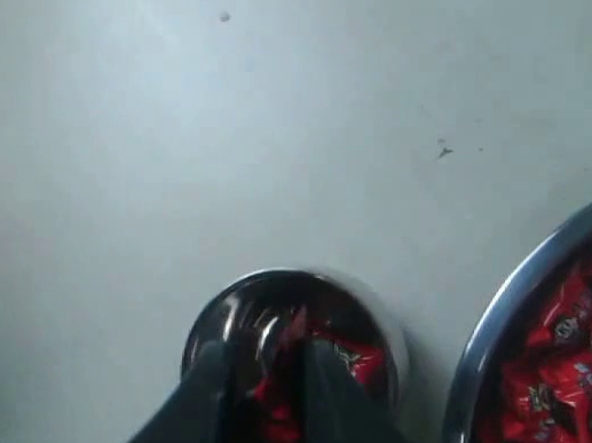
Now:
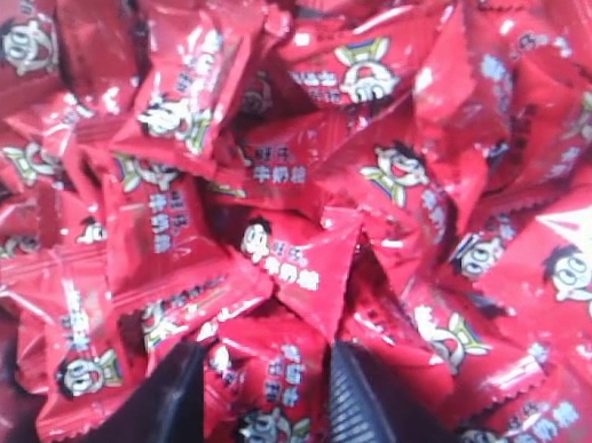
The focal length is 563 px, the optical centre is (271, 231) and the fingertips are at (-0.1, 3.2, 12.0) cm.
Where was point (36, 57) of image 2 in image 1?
[568, 337]
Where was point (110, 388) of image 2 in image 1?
out of view
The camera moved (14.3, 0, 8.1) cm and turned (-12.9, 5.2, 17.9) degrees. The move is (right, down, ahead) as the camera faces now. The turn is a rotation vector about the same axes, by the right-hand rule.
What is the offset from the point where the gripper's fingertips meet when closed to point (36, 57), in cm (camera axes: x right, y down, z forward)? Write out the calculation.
Same point in image 1: (568, 337)
Lens distortion: small
Without the rotation = (568, 337) rotated by (12.9, -5.2, -17.9) degrees = (504, 125)
Shift in x = 504 − 36 = 468 px
Pixels from centre = 504 − 271 = 233 px
Depth = (focal length × move right − pixels from centre × move ahead) ÷ shift = (563 × 14.3 − 233 × 8.1) ÷ 468 = (8050.9 − 1887.3) ÷ 468 = 6163.6 ÷ 468 = 13.2 cm
Right of the camera = (x − centre x) × depth ÷ focal length = (36 − 271) × 13.2 ÷ 563 = -5.5 cm
Down from the camera = (y − centre y) × depth ÷ focal length = (57 − 231) × 13.2 ÷ 563 = -4.1 cm
Offset = (right, down, depth) − fingertips = (-5.5, -4.1, 13.2) − (-0.1, 3.2, 12.0) = (-5.4, -7.3, 1.2) cm
Between the fingers? no
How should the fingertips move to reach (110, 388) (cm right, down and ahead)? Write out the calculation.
Same point in image 1: out of view, so can't triangulate
Depth ≈ 13.5 cm
Right of the camera = (x − centre x) × depth ÷ focal length = (110 − 271) × 13.5 ÷ 563 = -3.9 cm
Down from the camera = (y − centre y) × depth ÷ focal length = (388 − 231) × 13.5 ÷ 563 = 3.8 cm
Offset = (right, down, depth) − fingertips = (-3.9, 3.8, 13.5) − (-0.1, 3.2, 12.0) = (-3.8, 0.6, 1.5) cm
Between the fingers? maybe
